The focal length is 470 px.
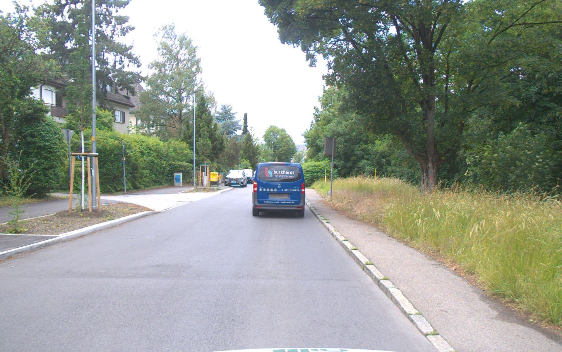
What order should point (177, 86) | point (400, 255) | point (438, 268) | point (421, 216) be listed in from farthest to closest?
point (177, 86) > point (421, 216) > point (400, 255) > point (438, 268)

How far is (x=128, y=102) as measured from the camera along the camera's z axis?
5542 cm

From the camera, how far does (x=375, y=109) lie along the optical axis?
2069 cm

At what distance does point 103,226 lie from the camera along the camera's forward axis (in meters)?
12.2

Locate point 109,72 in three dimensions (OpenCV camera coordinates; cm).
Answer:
(-1612, -880, 4317)

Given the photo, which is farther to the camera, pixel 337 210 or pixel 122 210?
pixel 337 210

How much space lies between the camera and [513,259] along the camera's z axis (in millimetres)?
6068

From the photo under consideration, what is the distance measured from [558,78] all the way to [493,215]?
22280 millimetres

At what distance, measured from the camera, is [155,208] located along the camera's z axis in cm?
1906

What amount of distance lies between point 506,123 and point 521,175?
650 cm

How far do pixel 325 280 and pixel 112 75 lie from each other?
4127 cm

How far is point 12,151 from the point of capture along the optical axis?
19523 millimetres

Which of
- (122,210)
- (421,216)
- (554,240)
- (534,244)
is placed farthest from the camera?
(122,210)

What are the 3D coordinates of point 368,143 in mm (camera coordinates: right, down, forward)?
(8643, -2930, 49222)

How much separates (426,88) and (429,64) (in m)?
0.95

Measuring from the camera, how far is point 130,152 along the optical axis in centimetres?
2944

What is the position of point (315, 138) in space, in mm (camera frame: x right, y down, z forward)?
(3969, -4364, 62015)

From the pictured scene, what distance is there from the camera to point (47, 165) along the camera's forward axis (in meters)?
19.9

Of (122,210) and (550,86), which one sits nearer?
(122,210)

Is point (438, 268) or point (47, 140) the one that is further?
point (47, 140)

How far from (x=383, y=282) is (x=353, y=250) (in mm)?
2487

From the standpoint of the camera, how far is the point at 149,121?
5237 cm

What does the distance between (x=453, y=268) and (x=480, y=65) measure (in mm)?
14725
